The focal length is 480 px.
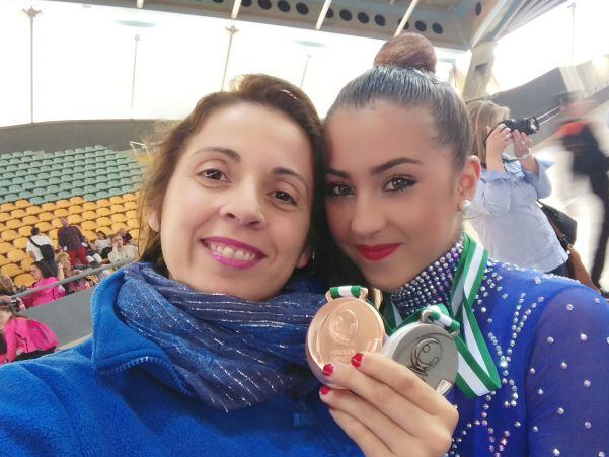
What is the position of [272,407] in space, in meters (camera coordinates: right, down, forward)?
(-0.06, 0.35, 0.94)

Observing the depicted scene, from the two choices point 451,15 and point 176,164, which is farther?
point 451,15

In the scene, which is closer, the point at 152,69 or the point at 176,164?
the point at 176,164

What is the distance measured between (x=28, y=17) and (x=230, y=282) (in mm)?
10354

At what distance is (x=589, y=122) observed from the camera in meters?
3.60

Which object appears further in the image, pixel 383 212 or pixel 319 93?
pixel 319 93

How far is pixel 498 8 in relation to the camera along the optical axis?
12.1m

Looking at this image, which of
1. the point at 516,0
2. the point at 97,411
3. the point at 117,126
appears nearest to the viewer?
the point at 97,411

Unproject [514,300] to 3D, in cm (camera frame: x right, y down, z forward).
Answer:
(44, 15, 100)

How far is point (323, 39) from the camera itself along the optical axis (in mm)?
11890

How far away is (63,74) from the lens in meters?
10.1

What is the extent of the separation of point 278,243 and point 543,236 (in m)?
2.18

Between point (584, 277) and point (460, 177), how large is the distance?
2159 mm

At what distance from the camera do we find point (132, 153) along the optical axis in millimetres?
8854

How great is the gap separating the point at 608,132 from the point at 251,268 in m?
3.61

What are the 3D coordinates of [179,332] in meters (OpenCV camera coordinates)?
(-0.23, 0.20, 0.92)

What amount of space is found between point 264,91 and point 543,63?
28.7 ft

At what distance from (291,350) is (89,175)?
26.1 ft

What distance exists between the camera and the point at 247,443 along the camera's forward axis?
85 cm

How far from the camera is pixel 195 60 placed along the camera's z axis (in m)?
11.3

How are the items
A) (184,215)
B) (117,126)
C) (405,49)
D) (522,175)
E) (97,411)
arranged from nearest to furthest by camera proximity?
1. (97,411)
2. (184,215)
3. (405,49)
4. (522,175)
5. (117,126)

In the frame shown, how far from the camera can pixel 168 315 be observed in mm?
923

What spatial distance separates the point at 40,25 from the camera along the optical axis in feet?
30.9
